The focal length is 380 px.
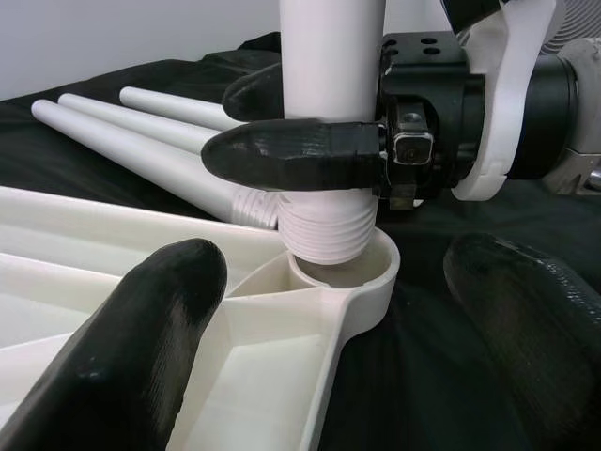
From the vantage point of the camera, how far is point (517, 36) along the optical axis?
10.9 cm

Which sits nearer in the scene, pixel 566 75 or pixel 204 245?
pixel 204 245

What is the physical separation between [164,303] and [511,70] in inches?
4.52

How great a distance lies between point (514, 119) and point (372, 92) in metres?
0.044

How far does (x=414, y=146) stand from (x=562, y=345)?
0.223 ft

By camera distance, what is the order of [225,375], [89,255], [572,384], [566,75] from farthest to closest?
[89,255] > [225,375] > [566,75] > [572,384]

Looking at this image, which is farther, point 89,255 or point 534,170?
point 89,255

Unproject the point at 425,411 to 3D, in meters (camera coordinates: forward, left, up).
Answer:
(0.158, -0.051, -0.077)

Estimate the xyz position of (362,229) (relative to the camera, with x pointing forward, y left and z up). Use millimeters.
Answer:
(155, -23, -2)

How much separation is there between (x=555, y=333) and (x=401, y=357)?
0.402ft

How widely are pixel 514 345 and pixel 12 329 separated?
211 mm

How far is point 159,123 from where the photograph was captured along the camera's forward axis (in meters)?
0.332

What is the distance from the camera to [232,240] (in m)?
0.191

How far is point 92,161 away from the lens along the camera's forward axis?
331mm

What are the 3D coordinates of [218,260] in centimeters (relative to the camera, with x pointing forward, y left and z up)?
(9.4, 2.1, -0.9)

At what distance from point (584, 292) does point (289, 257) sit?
119mm

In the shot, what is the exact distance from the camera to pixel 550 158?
0.430 feet

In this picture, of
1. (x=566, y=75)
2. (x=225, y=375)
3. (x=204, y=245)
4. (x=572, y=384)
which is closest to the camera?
(x=572, y=384)

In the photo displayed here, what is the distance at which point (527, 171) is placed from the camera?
136 mm

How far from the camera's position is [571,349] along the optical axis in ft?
0.196

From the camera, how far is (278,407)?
0.477ft

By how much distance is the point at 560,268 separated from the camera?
71 mm
